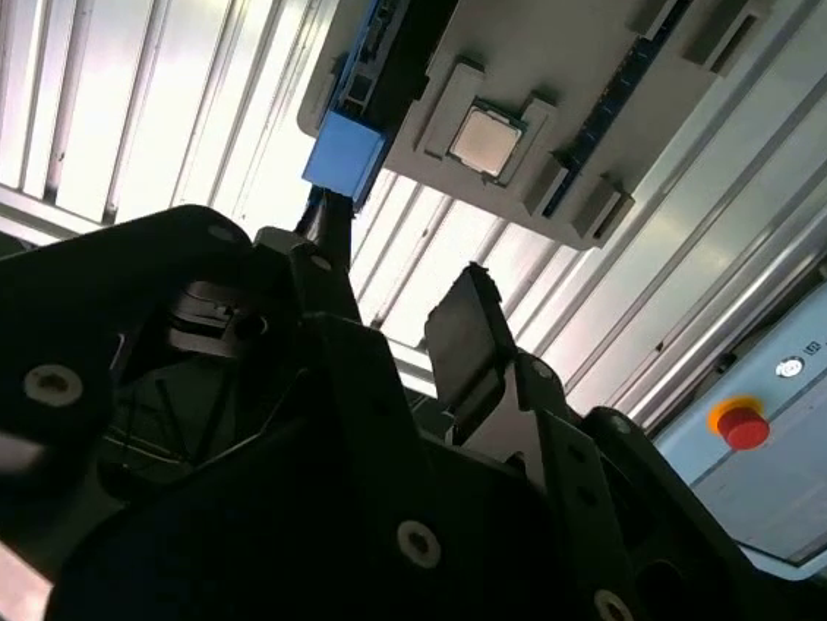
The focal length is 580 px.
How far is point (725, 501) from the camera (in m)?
0.465
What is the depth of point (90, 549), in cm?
5.6
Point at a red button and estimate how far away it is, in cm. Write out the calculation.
Location: (738, 422)
Edges: (711, 433), (762, 416)
Size in the image = √((762 - 711)² + (433 - 416)²) = 54 px
Actual size ≈ 3.8 cm
Depth = focal length · actual size / size in the image = 580 · 3.8 / 54 = 40.8 cm
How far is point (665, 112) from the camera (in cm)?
33.4
